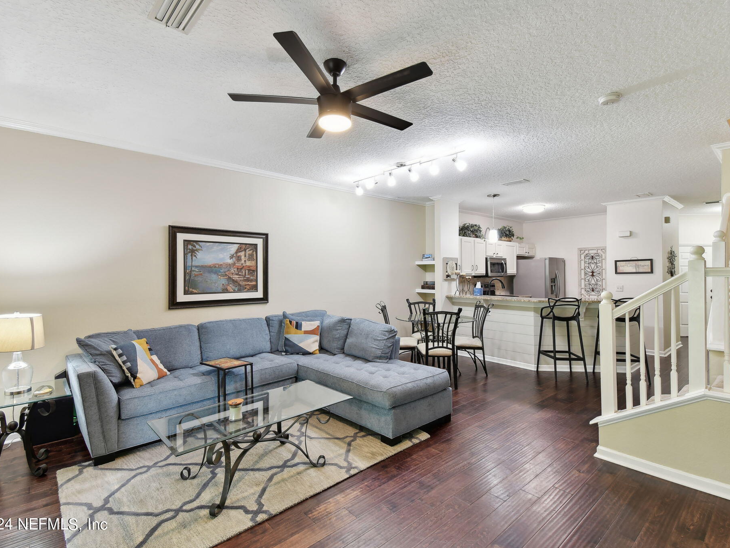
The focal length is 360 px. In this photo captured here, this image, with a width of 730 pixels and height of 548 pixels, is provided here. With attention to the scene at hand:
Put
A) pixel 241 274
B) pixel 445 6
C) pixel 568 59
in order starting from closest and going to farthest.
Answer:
pixel 445 6
pixel 568 59
pixel 241 274

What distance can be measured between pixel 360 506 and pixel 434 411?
1219 mm

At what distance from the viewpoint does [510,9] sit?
5.84 ft

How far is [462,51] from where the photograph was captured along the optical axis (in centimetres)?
212

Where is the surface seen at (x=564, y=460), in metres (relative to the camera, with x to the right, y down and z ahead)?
(1.48, 1.39, 2.62)

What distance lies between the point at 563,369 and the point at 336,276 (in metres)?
3.54

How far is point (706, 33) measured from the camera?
1.91 meters

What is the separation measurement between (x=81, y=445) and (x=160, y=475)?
1051mm

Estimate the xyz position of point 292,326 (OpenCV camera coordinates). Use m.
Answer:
(-0.87, 0.64, 4.42)

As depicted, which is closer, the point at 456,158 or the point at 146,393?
the point at 146,393

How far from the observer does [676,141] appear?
11.4 feet

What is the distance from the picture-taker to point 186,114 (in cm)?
303

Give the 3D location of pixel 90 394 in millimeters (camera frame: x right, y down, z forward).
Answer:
(-2006, 882, 2722)

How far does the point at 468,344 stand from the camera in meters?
4.61

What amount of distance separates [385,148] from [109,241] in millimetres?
2912

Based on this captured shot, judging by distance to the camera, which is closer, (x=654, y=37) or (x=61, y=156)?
(x=654, y=37)

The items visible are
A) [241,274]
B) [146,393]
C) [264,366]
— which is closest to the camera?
[146,393]

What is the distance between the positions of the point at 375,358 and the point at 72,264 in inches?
119

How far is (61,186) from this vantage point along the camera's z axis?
340 centimetres

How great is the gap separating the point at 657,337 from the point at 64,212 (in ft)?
16.5

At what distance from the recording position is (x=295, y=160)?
13.8 ft

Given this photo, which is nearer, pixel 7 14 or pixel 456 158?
pixel 7 14

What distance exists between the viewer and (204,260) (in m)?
4.20
